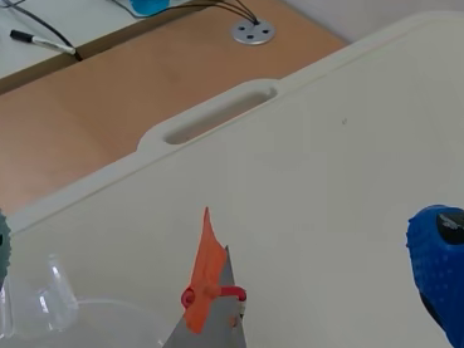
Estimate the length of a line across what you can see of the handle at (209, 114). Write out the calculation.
True size: about 12.8 cm
Endpoints: (139, 150), (277, 81)
Apparent size = sqrt((277 - 139)^2 + (150 - 81)^2) = 154 px
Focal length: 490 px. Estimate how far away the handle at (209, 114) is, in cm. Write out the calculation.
Depth = focal length * true size / apparent size = 490 * 12.8 / 154 = 40.7 cm
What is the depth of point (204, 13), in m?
0.871
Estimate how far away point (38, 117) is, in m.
0.719
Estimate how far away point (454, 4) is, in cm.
62.5
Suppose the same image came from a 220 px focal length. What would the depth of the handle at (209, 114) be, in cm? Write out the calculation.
Depth = focal length * true size / apparent size = 220 * 12.8 / 154 = 18.3 cm
